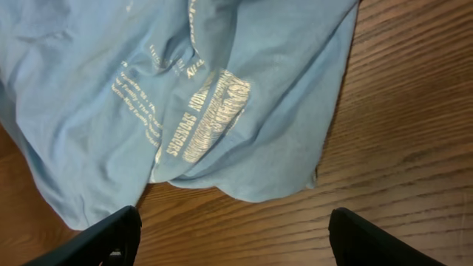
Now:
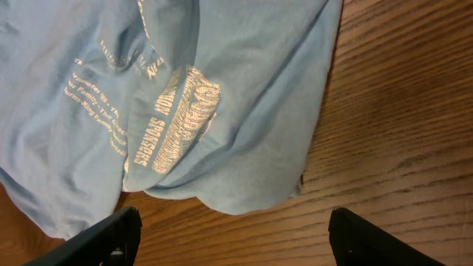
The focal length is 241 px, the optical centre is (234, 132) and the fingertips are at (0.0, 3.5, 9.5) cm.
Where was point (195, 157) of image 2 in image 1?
[221, 149]
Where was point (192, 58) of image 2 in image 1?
[226, 63]
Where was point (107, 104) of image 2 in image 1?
[146, 100]
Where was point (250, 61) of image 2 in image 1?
[278, 64]
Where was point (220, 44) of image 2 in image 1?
[252, 51]
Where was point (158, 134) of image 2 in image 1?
[189, 127]
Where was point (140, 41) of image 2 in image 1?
[182, 47]
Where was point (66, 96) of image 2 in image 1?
[112, 92]
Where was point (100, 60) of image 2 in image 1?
[145, 62]
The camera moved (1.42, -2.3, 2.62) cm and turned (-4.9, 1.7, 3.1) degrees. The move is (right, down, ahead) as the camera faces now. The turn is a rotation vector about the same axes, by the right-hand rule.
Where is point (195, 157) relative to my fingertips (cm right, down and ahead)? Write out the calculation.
In image 1: (221, 149)
Lens distortion: small
With the camera's turn undone = (221, 149) rotated by (4.9, -1.7, -3.1) degrees = (214, 129)
Shift in y = 129 - 157 = -28 px
Pixels from centre = 129 - 132 = -3 px
Depth = (focal length · move down - pixels from centre · move ahead) / shift = (241 · (-2.3) - (-3) · 2.62) / (-28) = (-554.3 - (-7.86)) / (-28) = -546.44 / (-28) = 19.5 cm
Right of the camera = (x - centre x) · depth / focal length = (195 - 234) · 19.5 / 241 = -3.2 cm
Down from the camera = (y - centre y) · depth / focal length = (157 - 132) · 19.5 / 241 = 2.0 cm
From the fingertips = (right, down, depth) - fingertips = (-3.2, 2.0, 19.5) - (0.0, 3.5, 9.5) = (-3.2, -1.5, 10.0) cm
Between the fingers? no
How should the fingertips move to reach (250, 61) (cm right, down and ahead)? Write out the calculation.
In image 1: (278, 64)
Lens distortion: small
With the camera's turn undone = (278, 64) rotated by (4.9, -1.7, -3.1) degrees = (267, 39)
Shift in y = 39 - 61 = -22 px
Pixels from centre = 39 - 132 = -93 px
Depth = (focal length · move down - pixels from centre · move ahead) / shift = (241 · (-2.3) - (-93) · 2.62) / (-22) = (-554.3 - (-243.66)) / (-22) = -310.64 / (-22) = 14.1 cm
Right of the camera = (x - centre x) · depth / focal length = (250 - 234) · 14.1 / 241 = 0.9 cm
Down from the camera = (y - centre y) · depth / focal length = (61 - 132) · 14.1 / 241 = -4.2 cm
From the fingertips = (right, down, depth) - fingertips = (0.9, -4.2, 14.1) - (0.0, 3.5, 9.5) = (0.9, -7.7, 4.6) cm
Between the fingers? no
